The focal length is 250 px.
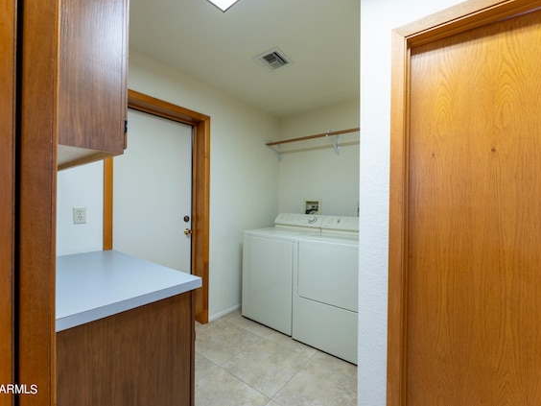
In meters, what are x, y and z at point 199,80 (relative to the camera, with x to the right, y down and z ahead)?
(-0.66, -1.15, 2.34)

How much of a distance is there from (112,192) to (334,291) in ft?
6.06

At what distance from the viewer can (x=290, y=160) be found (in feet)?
10.4

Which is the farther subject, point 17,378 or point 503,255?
point 503,255

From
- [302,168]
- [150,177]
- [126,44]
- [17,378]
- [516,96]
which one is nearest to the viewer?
[17,378]

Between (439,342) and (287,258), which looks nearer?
(439,342)

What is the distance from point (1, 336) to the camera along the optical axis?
0.32m

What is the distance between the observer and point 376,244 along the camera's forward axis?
1191 mm

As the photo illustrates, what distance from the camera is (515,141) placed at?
0.93 meters

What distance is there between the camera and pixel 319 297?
2041mm

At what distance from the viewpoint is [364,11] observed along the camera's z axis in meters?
1.22

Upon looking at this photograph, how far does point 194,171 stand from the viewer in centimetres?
248

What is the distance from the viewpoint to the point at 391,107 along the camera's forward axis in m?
1.13

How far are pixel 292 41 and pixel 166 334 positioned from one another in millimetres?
1922

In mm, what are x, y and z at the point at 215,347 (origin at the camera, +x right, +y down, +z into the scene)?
(-452, 1193, 2050)

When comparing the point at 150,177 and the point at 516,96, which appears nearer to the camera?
the point at 516,96

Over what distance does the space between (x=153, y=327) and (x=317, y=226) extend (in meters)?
1.80

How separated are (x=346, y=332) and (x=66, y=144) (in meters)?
2.02

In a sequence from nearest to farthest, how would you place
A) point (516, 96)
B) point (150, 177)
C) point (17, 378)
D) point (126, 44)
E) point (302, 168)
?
point (17, 378) < point (126, 44) < point (516, 96) < point (150, 177) < point (302, 168)

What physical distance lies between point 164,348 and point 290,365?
1.20 m

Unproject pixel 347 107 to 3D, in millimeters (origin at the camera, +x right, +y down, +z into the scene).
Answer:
(843, -1033, 2676)

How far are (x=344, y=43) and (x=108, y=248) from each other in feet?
7.32

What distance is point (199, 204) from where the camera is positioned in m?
2.44
